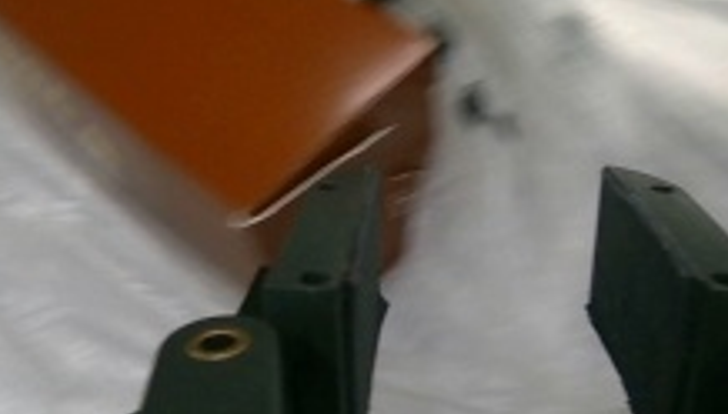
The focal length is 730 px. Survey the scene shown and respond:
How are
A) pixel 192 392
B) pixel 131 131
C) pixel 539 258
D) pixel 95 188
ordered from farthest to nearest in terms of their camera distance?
pixel 95 188
pixel 539 258
pixel 131 131
pixel 192 392

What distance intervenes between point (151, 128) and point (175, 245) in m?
0.046

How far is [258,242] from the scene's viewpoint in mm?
113

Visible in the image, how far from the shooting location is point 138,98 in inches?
5.32

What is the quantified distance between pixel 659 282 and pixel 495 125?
0.112m

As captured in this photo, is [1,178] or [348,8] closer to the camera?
[348,8]

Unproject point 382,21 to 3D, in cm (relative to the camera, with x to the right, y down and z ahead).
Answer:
(0.4, -3.5, 13.6)

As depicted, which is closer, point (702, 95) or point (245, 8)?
point (245, 8)

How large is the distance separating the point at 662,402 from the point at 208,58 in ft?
0.325

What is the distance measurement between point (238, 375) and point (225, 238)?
0.060 m

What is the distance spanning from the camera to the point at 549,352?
15.2 cm

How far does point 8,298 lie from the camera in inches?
7.17

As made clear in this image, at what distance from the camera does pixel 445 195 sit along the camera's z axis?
0.178m

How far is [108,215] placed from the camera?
0.622 ft

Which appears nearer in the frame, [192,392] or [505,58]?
[192,392]

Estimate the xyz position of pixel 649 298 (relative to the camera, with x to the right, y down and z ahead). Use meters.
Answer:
(0.033, 0.011, 0.081)

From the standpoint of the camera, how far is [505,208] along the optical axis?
173 millimetres

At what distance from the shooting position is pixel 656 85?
0.183m

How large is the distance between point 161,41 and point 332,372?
89mm

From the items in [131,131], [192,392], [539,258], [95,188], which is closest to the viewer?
[192,392]

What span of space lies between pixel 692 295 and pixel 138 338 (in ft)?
0.434

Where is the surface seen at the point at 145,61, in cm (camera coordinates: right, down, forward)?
(-4.1, -2.7, 14.0)

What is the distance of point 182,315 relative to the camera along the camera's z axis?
0.564 feet
